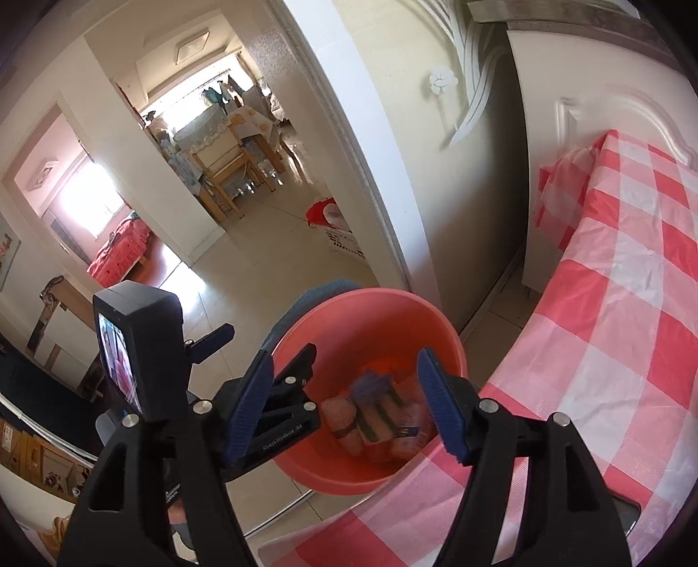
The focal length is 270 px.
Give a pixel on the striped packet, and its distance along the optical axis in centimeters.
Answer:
[382, 418], 33.3 centimeters

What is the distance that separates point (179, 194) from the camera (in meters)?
1.68

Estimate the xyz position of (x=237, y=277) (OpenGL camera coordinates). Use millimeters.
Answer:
(-643, 44, -1502)

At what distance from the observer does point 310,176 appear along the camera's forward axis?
6.452 ft

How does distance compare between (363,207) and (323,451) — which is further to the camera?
(363,207)

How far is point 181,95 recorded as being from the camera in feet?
10.58

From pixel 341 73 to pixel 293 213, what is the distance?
60.89 inches

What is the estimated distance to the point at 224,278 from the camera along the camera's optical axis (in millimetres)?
1563

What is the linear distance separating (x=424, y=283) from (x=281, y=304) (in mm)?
878

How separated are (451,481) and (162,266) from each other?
3.04m

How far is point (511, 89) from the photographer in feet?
1.27

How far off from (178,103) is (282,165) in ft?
10.30

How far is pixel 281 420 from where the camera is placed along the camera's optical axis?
0.471 ft

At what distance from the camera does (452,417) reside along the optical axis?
73 mm

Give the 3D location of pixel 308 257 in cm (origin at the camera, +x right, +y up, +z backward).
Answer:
(-18.1, 13.3, -131.2)

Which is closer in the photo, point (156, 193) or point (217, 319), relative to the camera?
point (217, 319)

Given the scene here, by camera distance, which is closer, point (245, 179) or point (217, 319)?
point (217, 319)

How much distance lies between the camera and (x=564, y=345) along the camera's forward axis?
121mm
